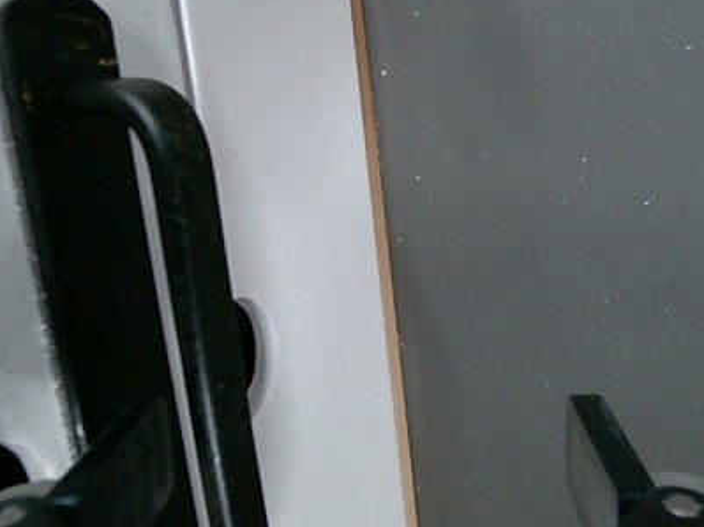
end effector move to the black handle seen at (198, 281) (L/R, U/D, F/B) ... Left 1.4 in, then up 1.7 in, then back 0.6 in
